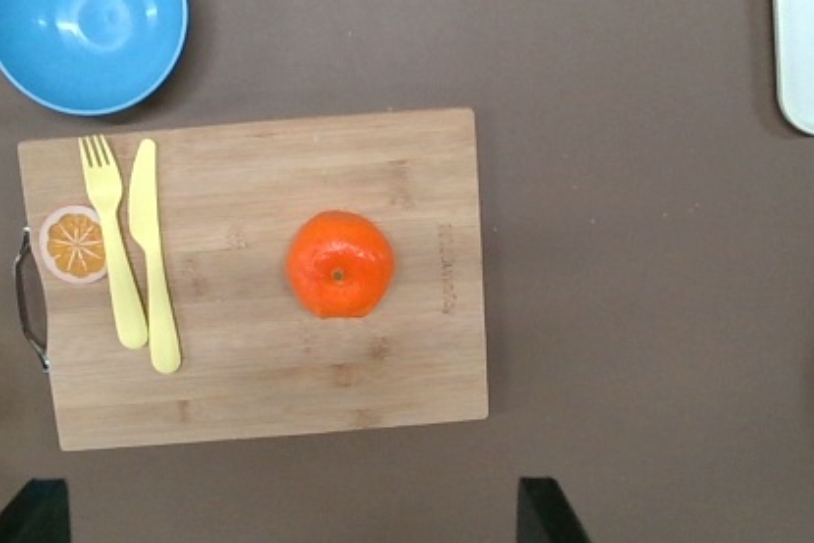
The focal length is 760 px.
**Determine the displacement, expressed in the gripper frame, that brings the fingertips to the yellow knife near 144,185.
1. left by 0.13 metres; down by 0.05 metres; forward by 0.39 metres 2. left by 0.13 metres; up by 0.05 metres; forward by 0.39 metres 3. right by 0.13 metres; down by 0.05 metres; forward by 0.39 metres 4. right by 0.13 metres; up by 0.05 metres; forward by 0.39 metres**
2.

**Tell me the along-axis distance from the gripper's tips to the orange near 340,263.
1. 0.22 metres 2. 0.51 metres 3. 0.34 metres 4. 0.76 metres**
3.

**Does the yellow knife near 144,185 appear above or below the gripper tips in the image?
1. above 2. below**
1.

